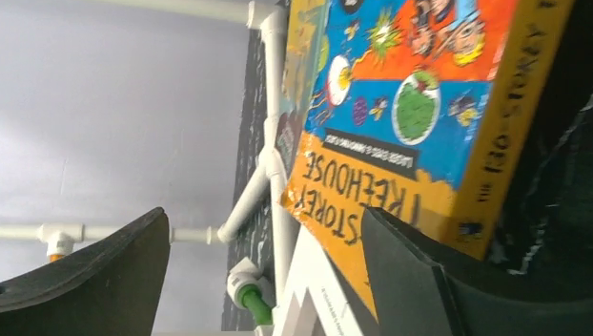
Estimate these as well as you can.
* **distance from camera to the spot at (x=519, y=60) (centimetres):** 12.6
* **the spot at (x=196, y=181) range from camera (centimetres):** 81.6
* **depth at the spot at (x=152, y=232) (centimetres):** 12.2
* **line length the spot at (x=544, y=138) to the spot at (x=113, y=11) (centimetres):** 76.4
* **the spot at (x=118, y=80) distance from viewpoint (centimetres):** 74.9
* **the spot at (x=61, y=202) depth (from camera) (centimetres):** 75.6
* **depth at the spot at (x=113, y=11) (centimetres):** 72.9
